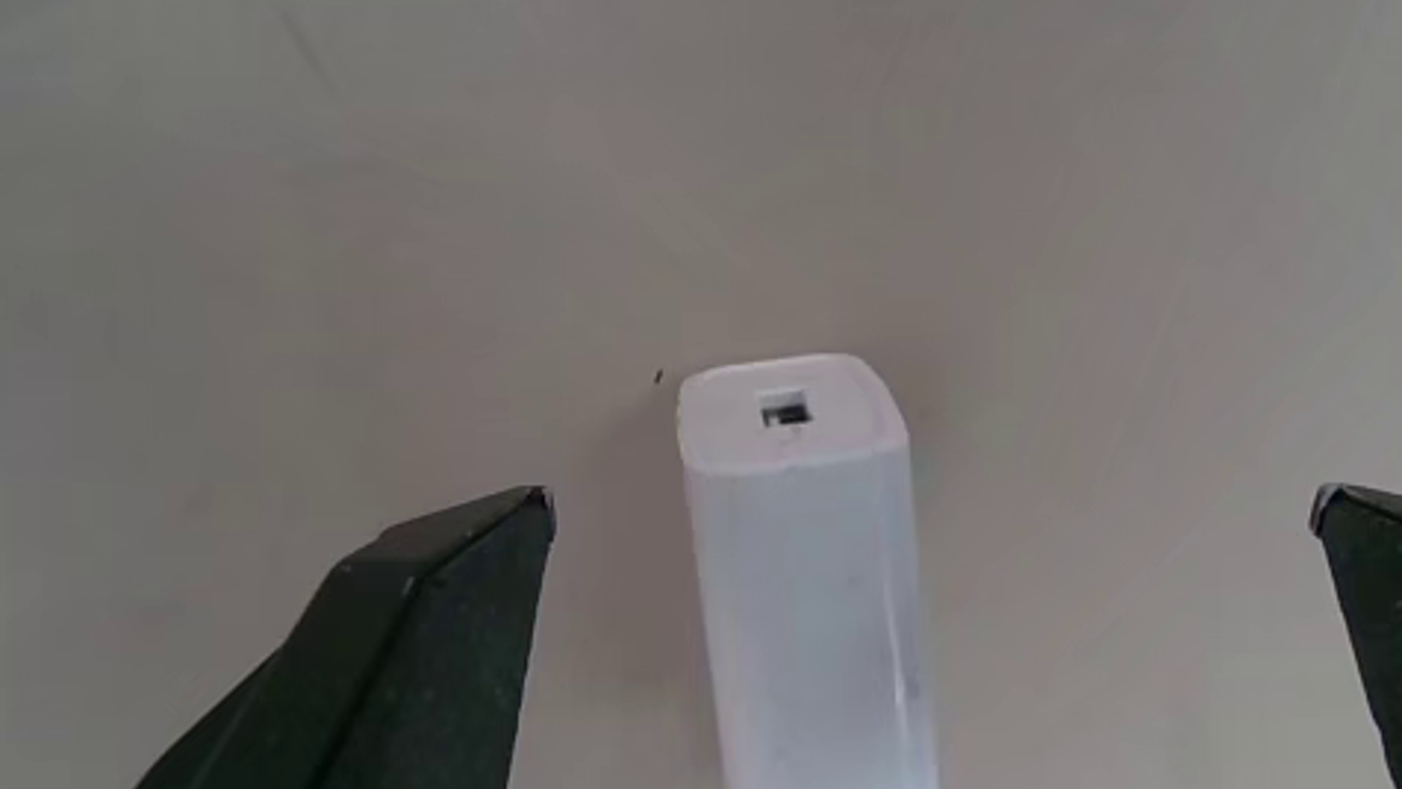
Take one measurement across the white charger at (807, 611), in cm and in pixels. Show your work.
Real span ~ 2.2 cm
Opposite edges: (705, 625), (921, 597)
Span in pixels = sqrt((921 - 705)**2 + (625 - 597)**2) = 218 px
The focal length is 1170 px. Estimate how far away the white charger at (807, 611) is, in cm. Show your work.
Depth = focal length * real span / span in pixels = 1170 * 2.2 / 218 = 11.8 cm
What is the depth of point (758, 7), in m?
0.123
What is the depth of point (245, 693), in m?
0.067
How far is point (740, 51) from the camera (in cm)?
12.4
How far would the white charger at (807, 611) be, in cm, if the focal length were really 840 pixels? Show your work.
Depth = focal length * real span / span in pixels = 840 * 2.2 / 218 = 8.5 cm
